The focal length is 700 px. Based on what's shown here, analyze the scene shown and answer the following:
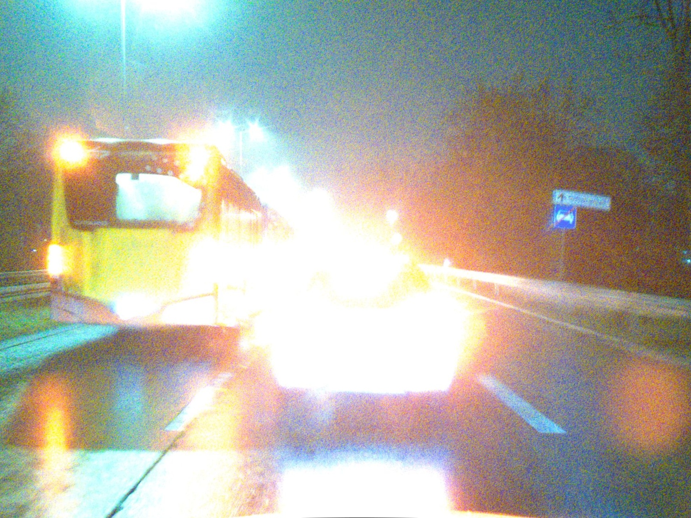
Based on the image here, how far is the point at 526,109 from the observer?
31.8 metres

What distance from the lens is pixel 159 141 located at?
10454 mm

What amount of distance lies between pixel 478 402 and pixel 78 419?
6.20 metres

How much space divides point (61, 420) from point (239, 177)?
567cm

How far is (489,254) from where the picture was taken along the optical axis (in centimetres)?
4209

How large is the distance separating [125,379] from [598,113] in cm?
2783

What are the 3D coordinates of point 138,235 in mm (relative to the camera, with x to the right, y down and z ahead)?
(-3085, -327, 10437)

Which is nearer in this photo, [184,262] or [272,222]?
[184,262]

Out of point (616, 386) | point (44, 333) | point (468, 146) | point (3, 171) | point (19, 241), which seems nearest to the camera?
point (616, 386)

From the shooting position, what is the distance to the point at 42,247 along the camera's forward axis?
1040 centimetres

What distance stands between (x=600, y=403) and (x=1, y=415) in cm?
596

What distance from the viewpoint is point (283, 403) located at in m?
6.28

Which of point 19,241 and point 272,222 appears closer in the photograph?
point 272,222

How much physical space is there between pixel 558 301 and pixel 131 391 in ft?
51.3

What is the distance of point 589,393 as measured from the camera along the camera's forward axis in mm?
7923

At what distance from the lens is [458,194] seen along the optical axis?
44.0m

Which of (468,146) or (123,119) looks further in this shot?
(468,146)

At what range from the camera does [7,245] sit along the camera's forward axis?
42.9 meters

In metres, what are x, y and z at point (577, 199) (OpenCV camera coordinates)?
(6.51, -1.60, 19.49)

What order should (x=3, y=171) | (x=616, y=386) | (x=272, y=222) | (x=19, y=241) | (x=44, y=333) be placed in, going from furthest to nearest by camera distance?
(x=3, y=171) → (x=19, y=241) → (x=272, y=222) → (x=44, y=333) → (x=616, y=386)

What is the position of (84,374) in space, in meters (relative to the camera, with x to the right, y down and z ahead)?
(-3.85, 1.62, 10.37)

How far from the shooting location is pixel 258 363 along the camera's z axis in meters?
9.81

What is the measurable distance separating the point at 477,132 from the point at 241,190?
22.9 m
